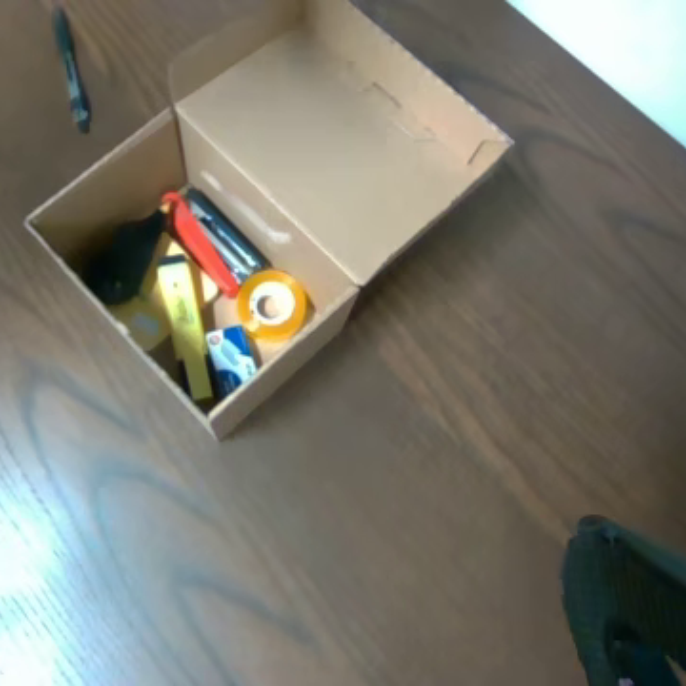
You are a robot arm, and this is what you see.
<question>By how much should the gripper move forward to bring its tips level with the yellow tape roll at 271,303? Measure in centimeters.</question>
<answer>39.5</answer>
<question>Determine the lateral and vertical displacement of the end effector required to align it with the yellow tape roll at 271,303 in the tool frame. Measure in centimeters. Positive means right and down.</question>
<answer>(0.7, 11.0)</answer>
